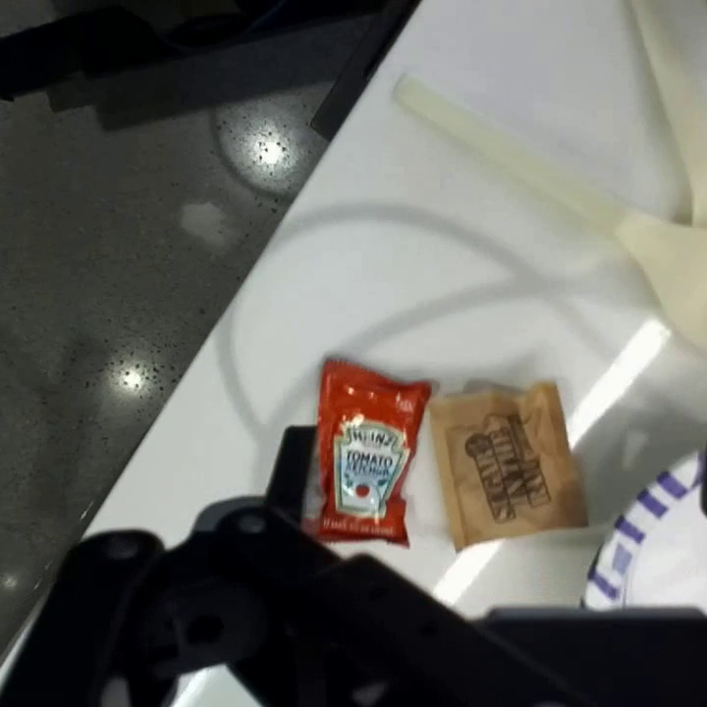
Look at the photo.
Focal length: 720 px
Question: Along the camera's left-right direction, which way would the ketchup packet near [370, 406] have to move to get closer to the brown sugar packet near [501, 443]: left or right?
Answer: right

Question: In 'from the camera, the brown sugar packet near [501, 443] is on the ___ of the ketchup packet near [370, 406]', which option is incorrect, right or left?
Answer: left

